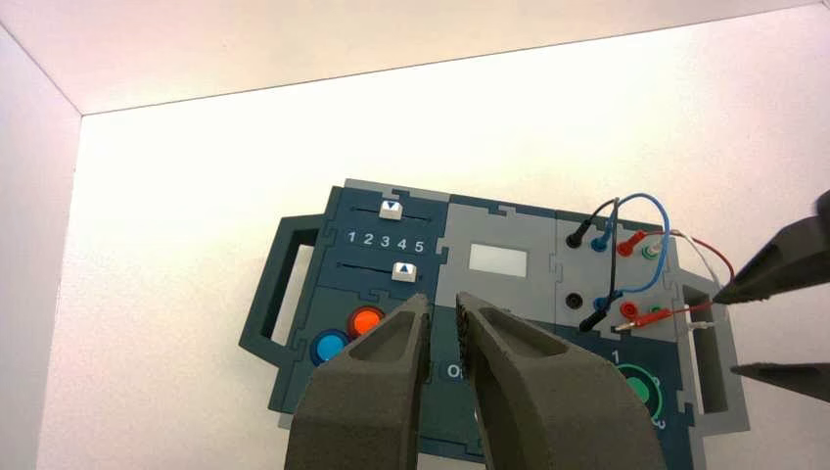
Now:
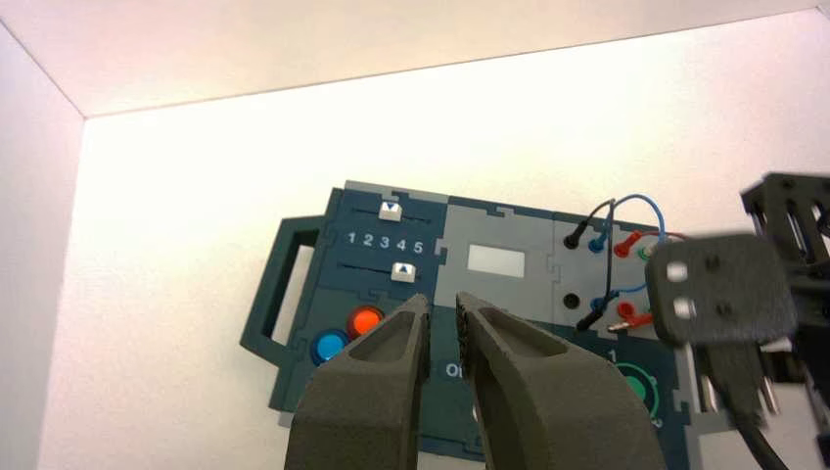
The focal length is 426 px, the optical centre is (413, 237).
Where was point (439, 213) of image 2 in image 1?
[441, 212]
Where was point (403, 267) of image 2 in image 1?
[404, 267]
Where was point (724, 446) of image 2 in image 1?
[729, 448]
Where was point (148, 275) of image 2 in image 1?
[146, 274]
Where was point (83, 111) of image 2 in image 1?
[80, 108]
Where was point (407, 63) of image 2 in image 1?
[408, 59]
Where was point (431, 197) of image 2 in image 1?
[432, 195]
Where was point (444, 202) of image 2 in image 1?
[446, 200]
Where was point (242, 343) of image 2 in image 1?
[241, 343]
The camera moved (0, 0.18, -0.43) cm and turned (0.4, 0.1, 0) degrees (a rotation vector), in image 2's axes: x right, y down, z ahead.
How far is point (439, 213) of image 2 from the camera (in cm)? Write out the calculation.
Match in image 1: (441, 212)
Lens distortion: small
Without the rotation = (441, 212) rotated by (-0.4, -0.1, 0) degrees = (440, 215)
Shift in y = 215 - 213 = 2 px, too small to triangulate
Depth ≈ 38.8 cm
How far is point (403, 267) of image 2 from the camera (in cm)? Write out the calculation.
Match in image 1: (404, 267)
Lens distortion: small
Without the rotation = (404, 267) rotated by (-0.4, -0.1, 0) degrees = (403, 270)
Shift in y = 270 - 267 = 3 px, too small to triangulate
Depth ≈ 35.3 cm
